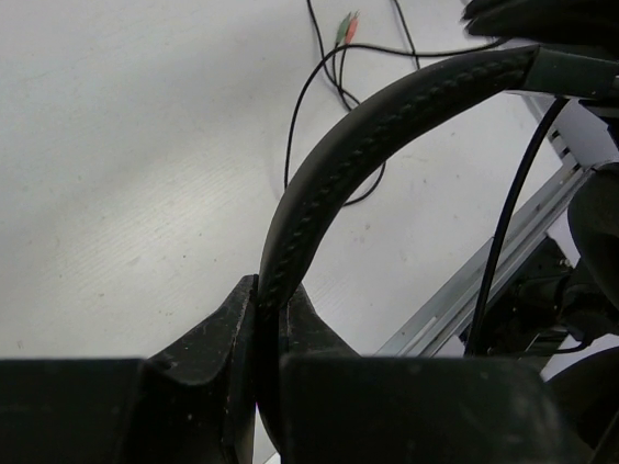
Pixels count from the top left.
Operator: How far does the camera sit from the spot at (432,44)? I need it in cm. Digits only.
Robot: 55.8
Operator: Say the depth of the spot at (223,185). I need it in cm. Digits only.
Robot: 40.4
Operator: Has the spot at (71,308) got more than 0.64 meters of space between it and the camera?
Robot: no
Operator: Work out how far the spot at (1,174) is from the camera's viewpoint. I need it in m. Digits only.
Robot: 0.327
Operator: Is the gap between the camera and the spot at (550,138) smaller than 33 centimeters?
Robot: no
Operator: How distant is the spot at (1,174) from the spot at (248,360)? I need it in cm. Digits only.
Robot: 33.7
